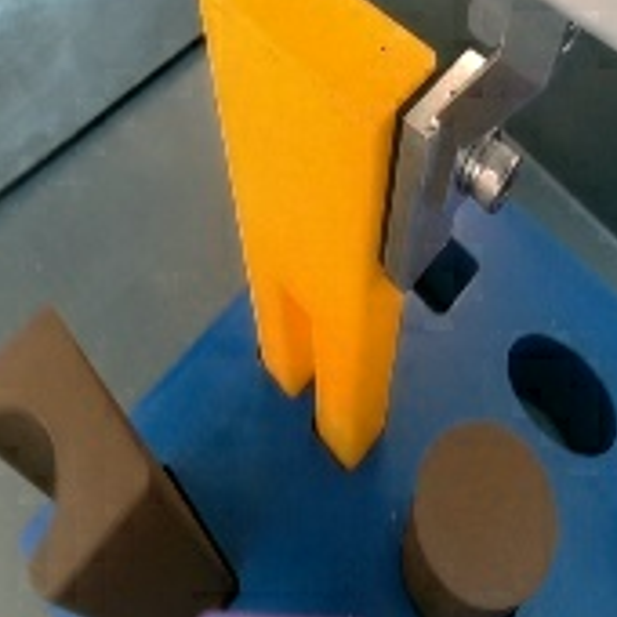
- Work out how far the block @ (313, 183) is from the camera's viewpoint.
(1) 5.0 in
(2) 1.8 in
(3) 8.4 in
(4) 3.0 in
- (1)
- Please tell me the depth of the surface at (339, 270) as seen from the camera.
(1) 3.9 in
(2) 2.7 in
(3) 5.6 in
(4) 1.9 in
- (3)
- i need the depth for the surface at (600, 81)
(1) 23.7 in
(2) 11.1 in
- (2)
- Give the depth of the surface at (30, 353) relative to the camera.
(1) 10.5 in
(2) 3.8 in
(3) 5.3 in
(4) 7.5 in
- (3)
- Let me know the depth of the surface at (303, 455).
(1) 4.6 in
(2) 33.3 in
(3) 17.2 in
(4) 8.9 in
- (4)
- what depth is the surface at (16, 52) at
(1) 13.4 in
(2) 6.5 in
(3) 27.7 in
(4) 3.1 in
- (1)
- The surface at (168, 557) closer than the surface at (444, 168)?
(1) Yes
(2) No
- (2)
